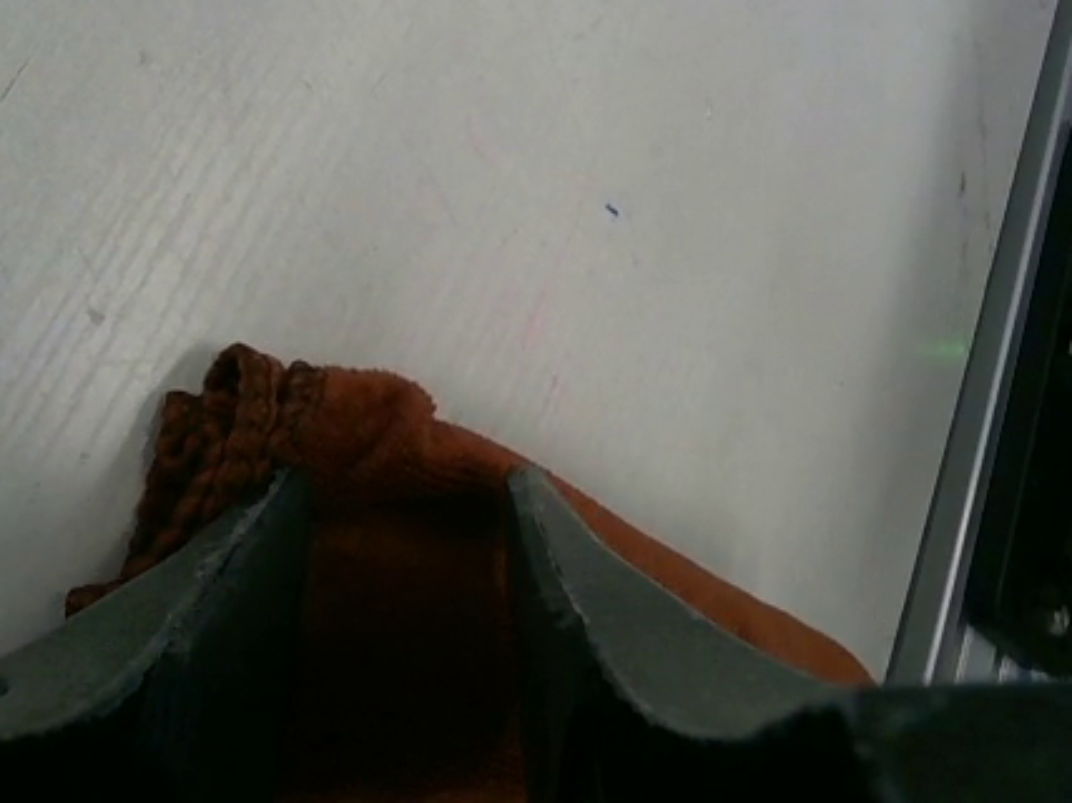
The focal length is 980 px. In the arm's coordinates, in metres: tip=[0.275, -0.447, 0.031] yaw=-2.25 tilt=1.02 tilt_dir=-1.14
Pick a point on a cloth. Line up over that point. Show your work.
Cloth: at (400, 799)
Spot straight below the gripper: (364, 472)
Gap right in the image: about 0.010 m
Gap up in the image: about -0.057 m
Image right, in the arm's axes = (cos(yaw), sin(yaw)) = (cos(-2.25), sin(-2.25)) = (-0.628, -0.778)
Image up, in the arm's axes = (-sin(yaw), cos(yaw)) = (0.778, -0.628)
Move = gap right * image right + gap up * image up = 0.010 * (-0.628, -0.778) + (-0.057) * (0.778, -0.628) = (-0.051, 0.028) m
New position = tip + move = (0.275, -0.447) + (-0.051, 0.028) = (0.224, -0.419) m
Distance to move = sqrt((-0.051)^2 + 0.028^2) = 0.058 m
Lined up to begin with (within 0.02 m)? 0.058 >= 0.02, so no
